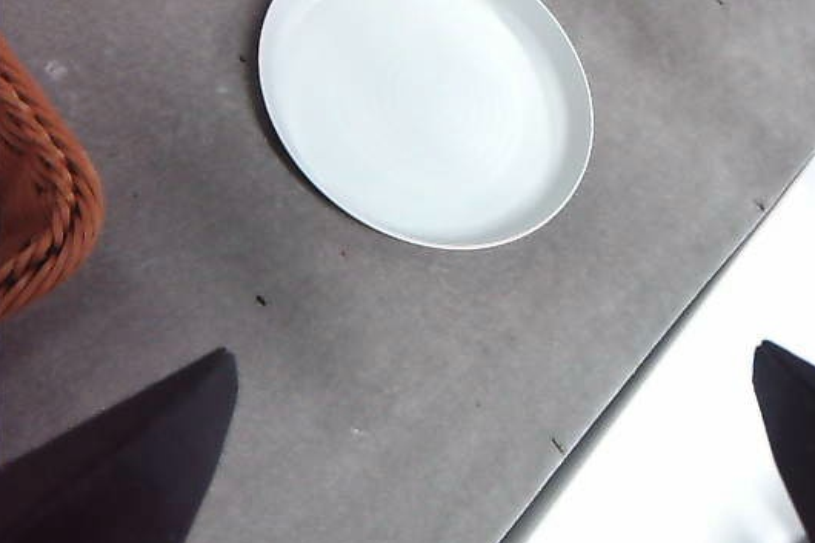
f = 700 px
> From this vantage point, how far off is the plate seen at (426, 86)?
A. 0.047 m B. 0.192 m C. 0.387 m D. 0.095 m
C
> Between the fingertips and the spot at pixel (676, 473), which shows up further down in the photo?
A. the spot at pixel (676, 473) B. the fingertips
A
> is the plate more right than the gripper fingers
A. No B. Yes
A
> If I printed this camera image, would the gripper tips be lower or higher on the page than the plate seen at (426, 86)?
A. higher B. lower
B
